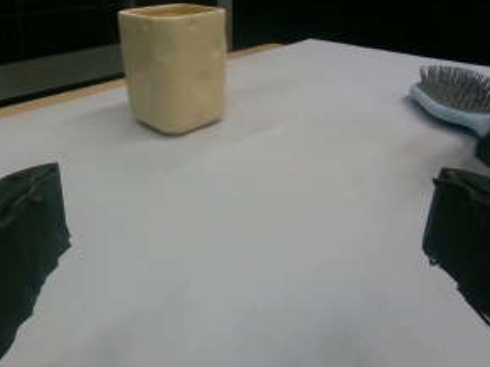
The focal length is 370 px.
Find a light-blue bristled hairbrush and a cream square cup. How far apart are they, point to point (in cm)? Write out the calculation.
Light-blue bristled hairbrush: at (482, 110), depth: about 37.1 cm
Cream square cup: at (175, 66), depth: about 32.6 cm
Gap in the image plane: about 31.1 cm
Depth gap = 37.1 - 32.6 = 4.5 cm
Total distance = sqrt(gap in the image plane^2 + depth gap^2) = sqrt(31.1^2 + 4.5^2) = 31.4 cm
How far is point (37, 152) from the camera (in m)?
0.342
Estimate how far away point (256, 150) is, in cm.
33.5
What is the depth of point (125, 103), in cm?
45.2
